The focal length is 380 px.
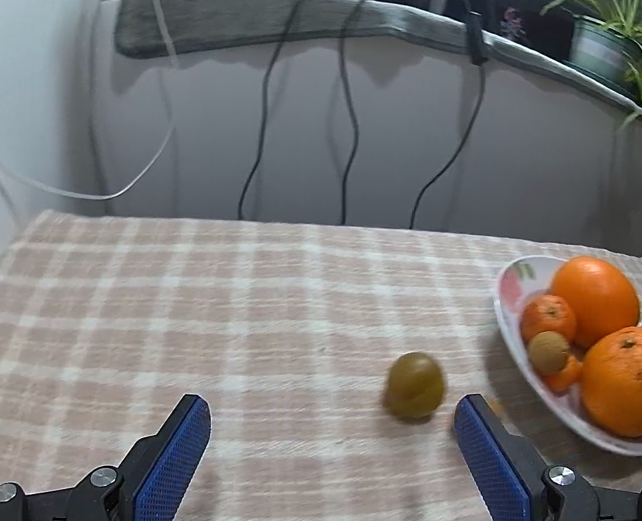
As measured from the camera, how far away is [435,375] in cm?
17.9

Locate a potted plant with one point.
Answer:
(619, 48)

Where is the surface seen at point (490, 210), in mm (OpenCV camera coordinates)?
(264, -83, 550)

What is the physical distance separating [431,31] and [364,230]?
0.877 feet

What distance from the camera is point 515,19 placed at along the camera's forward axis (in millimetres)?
914

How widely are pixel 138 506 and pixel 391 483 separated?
130mm

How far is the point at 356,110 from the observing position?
1.446 ft

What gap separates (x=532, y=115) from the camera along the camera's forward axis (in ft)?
1.47

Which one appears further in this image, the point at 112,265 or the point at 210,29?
the point at 210,29

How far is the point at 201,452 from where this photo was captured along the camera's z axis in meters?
0.10

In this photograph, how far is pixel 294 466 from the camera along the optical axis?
0.16m

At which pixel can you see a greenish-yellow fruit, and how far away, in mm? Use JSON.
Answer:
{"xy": [415, 394], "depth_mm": 175}

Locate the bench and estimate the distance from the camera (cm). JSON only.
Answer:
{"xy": [217, 321], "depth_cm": 22.1}

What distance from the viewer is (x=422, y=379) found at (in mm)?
176

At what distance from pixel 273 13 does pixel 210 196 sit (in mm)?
252

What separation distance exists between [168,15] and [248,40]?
3.86 inches

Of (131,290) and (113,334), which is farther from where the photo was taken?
(131,290)

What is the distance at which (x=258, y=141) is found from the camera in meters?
0.45

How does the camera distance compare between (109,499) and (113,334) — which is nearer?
(109,499)

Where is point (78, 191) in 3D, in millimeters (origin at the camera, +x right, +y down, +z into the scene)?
(-301, -93, 396)
